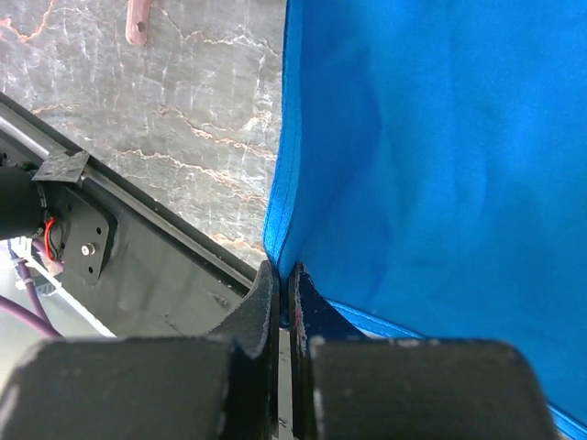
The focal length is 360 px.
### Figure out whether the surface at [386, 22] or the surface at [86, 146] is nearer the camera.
It's the surface at [386, 22].

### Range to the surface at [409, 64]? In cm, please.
The depth is 17.0 cm.

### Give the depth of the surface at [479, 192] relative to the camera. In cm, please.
Depth: 16.6 cm.

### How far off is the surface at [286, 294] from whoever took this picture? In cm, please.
It's roughly 11.0 cm from the lens.

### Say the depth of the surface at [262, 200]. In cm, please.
It's 22.6 cm away.

